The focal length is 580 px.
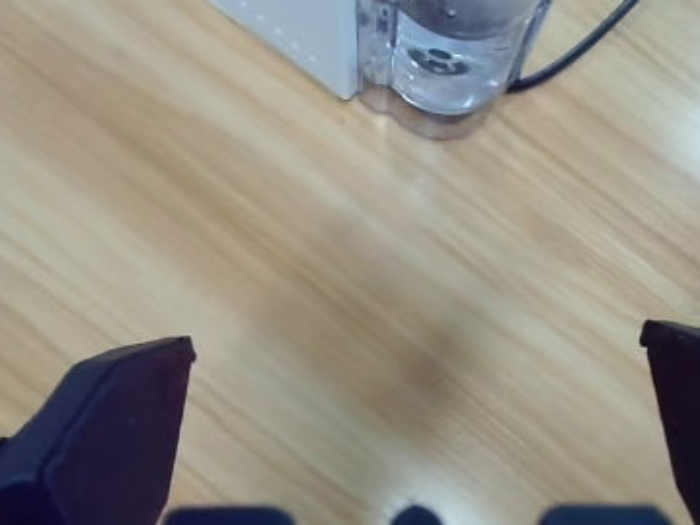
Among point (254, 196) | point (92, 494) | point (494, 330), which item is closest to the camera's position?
point (92, 494)

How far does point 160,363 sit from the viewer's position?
106 millimetres

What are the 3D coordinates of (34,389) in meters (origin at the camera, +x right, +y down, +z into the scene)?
(-0.158, 0.064, 0.301)

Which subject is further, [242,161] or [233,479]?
[242,161]

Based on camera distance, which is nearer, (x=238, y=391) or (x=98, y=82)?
(x=238, y=391)

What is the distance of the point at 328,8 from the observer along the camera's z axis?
289mm

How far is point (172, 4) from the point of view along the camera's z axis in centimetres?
37.3

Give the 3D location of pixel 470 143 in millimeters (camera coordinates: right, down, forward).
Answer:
(70, -67, 344)

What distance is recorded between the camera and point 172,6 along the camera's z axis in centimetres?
37.3

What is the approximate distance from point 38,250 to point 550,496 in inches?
11.68

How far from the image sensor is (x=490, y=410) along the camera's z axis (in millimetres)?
293

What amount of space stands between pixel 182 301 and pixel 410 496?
6.16 inches

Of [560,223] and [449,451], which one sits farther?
[560,223]

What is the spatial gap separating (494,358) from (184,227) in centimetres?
18.0

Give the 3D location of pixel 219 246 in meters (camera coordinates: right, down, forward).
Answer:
(-0.069, -0.007, 0.325)

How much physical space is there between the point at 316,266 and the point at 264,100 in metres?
0.101

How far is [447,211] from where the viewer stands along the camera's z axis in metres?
0.330

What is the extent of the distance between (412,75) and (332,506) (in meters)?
0.217

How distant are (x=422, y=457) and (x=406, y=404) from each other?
29 millimetres

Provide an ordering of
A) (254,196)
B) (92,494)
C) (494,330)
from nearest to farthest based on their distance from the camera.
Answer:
(92,494) → (494,330) → (254,196)

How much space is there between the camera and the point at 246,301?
315 mm

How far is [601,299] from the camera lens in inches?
12.30

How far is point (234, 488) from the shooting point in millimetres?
283
